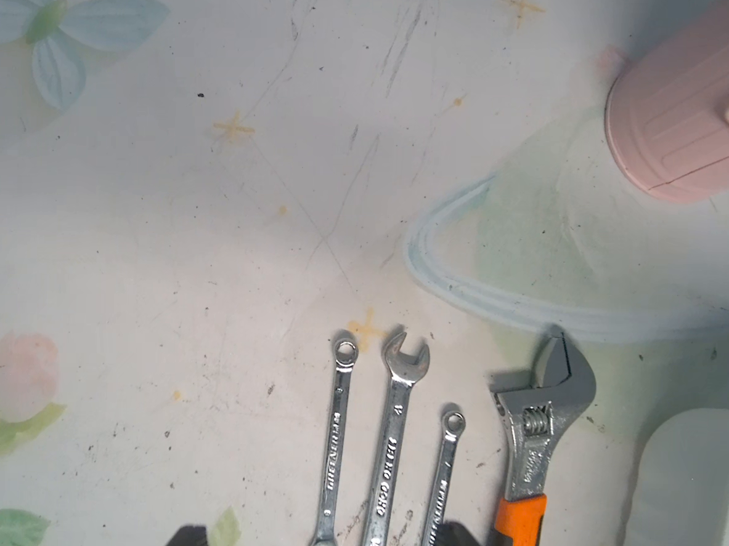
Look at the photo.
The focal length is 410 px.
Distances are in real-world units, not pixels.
Tell me the distance between point (269, 216) and point (261, 117). 5.7 centimetres.
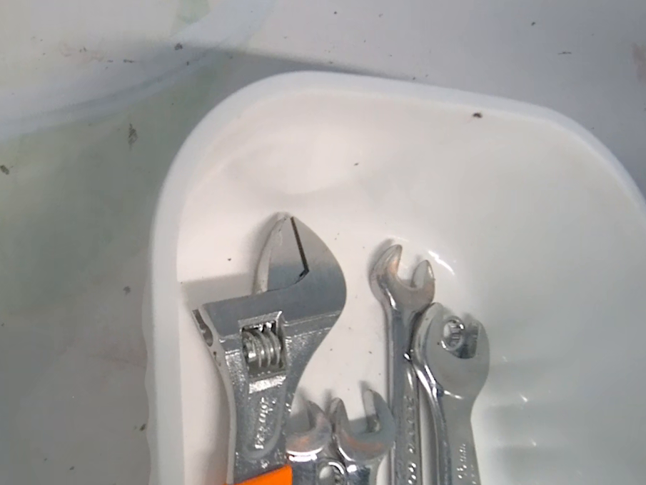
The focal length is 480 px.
Tell me the distance between point (68, 279) and point (642, 71). 33.0 centimetres.
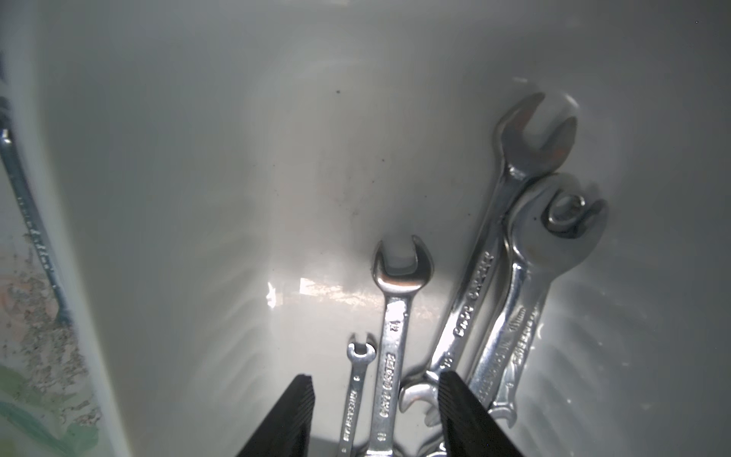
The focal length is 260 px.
Tell me the distance between point (627, 31) and point (427, 338). 13.4 centimetres.
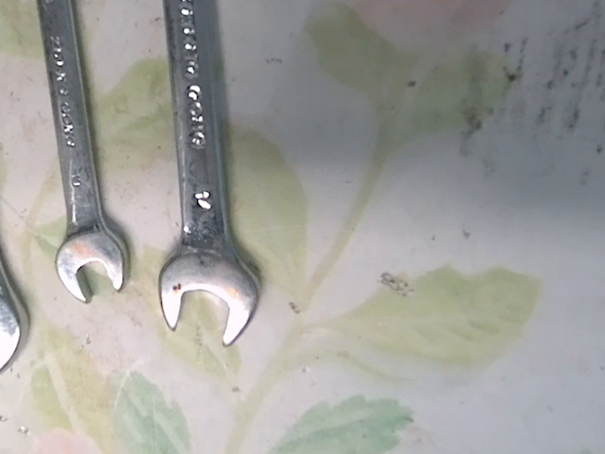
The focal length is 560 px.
Tell me the distance between point (330, 22) and point (341, 139). 3.0 centimetres.
